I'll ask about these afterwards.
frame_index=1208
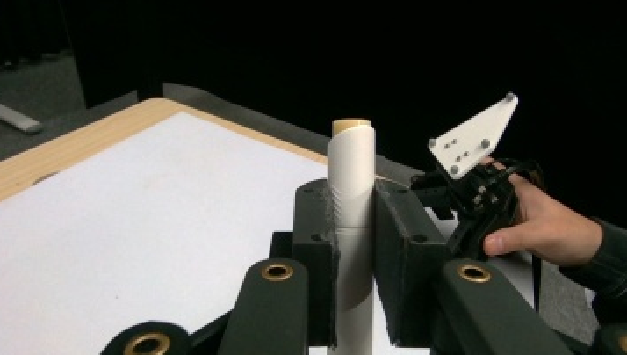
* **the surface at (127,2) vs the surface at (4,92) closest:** the surface at (127,2)
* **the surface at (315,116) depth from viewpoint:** 0.98 metres
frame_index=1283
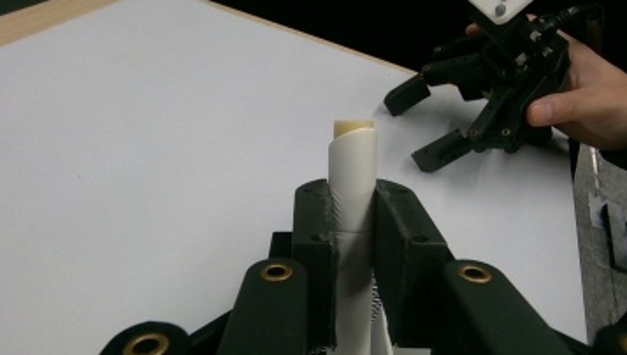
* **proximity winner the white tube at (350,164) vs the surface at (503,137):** the white tube at (350,164)
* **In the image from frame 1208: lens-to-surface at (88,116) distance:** 1.74 metres
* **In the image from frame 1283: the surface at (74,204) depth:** 0.24 metres
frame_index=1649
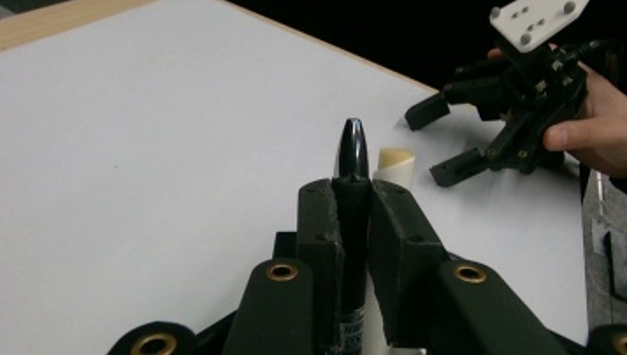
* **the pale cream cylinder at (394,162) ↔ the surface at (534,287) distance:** 0.22 metres
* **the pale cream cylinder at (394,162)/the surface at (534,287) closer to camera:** the pale cream cylinder at (394,162)
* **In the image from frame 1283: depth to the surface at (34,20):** 0.42 metres
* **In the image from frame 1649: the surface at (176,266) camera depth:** 0.22 metres
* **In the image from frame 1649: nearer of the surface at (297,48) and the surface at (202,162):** the surface at (202,162)
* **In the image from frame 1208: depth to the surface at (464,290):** 0.07 metres
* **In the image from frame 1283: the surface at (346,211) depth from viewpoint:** 0.10 metres
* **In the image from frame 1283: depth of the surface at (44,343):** 0.18 metres
